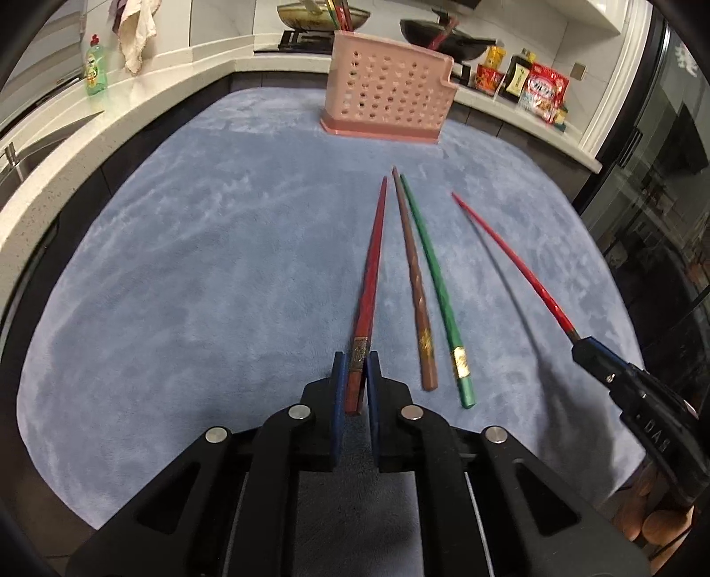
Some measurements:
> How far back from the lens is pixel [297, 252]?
0.192 m.
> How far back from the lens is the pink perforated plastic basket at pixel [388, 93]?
0.287 m.
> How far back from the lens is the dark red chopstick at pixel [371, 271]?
0.189 m.
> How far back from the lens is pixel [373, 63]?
0.246 m.
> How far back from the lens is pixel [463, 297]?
0.199 m.
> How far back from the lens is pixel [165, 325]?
0.140 m.
